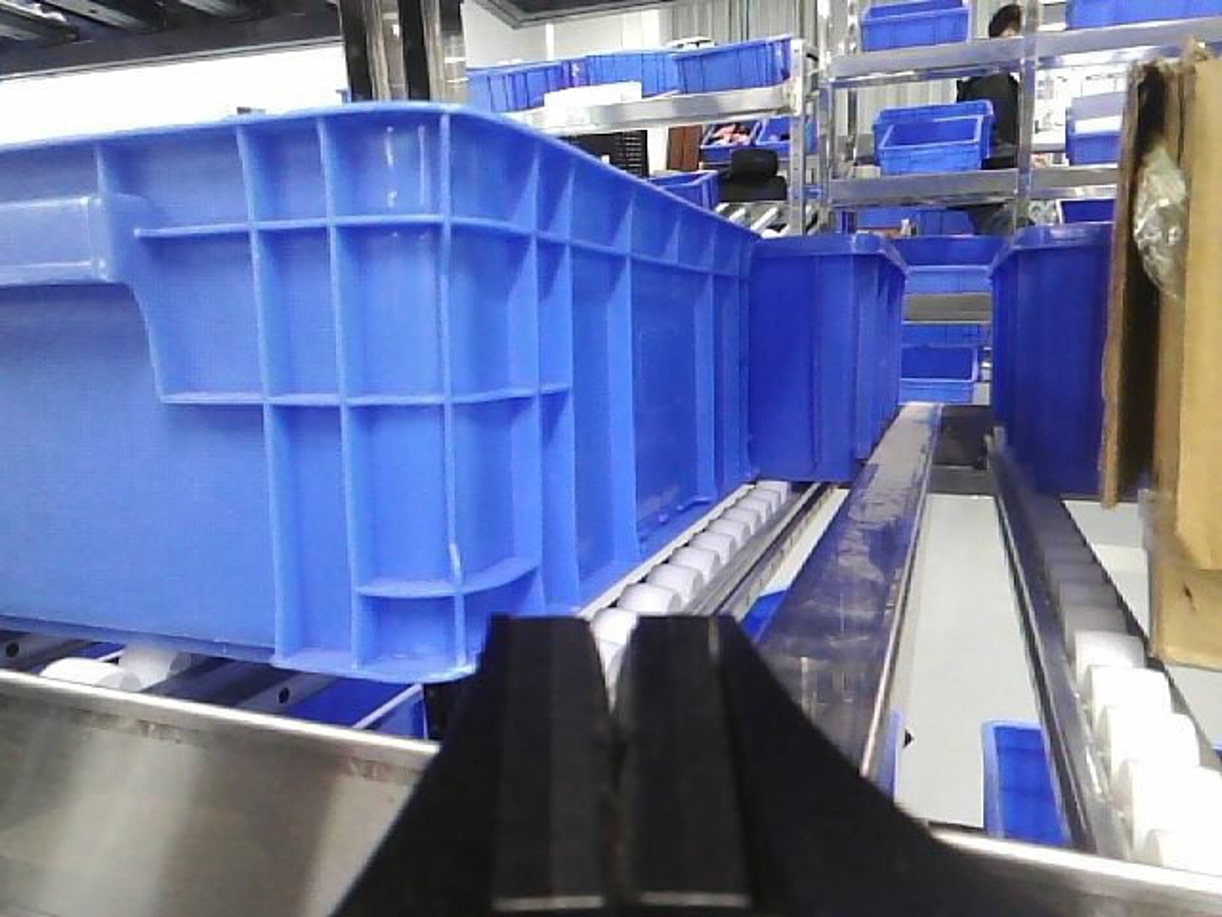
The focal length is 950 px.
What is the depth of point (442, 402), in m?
0.273
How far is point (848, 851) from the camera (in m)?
0.069
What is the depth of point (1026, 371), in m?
0.629
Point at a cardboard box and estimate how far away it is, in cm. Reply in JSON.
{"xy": [1163, 306], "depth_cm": 31.7}
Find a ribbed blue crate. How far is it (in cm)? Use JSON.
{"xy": [380, 381], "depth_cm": 27.6}
